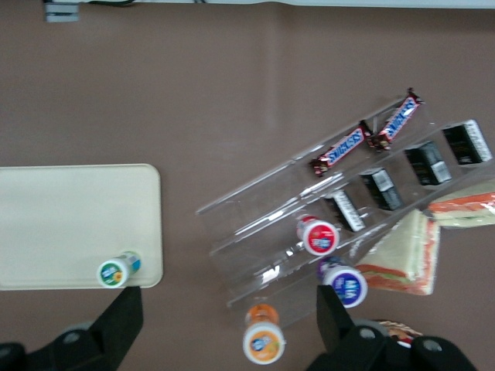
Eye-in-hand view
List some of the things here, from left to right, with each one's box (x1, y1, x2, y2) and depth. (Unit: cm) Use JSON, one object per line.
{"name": "white tray", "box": [0, 164, 162, 290], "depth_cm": 64.2}
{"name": "clear plastic tray", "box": [198, 115, 493, 327], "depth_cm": 63.8}
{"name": "bottle with orange cap", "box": [243, 304, 285, 365], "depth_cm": 40.8}
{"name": "bottle with red lid", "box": [296, 214, 340, 256], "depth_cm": 46.7}
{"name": "chocolate bar", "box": [309, 127, 365, 177], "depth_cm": 59.2}
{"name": "bottle with blue lid", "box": [317, 257, 367, 308], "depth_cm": 41.1}
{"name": "black box", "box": [325, 189, 366, 232], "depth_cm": 49.8}
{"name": "wrapped sandwich", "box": [356, 209, 439, 295], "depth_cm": 40.9}
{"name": "black box", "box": [360, 168, 403, 211], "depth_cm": 49.8}
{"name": "chocolate bar", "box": [360, 88, 424, 151], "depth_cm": 59.6}
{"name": "black box", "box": [405, 141, 452, 186], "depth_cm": 50.4}
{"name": "wrapped sandwich", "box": [428, 179, 495, 228], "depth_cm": 42.9}
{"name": "black box", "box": [442, 120, 492, 165], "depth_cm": 51.5}

